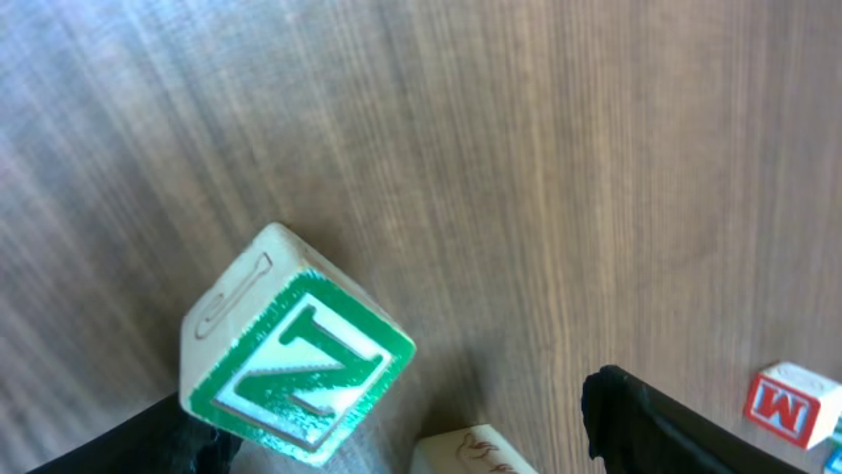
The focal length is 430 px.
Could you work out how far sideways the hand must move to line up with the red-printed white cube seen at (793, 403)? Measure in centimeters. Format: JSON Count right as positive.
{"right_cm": 19.9}

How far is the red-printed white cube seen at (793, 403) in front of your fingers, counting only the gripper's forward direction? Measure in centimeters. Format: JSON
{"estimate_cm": 9.3}

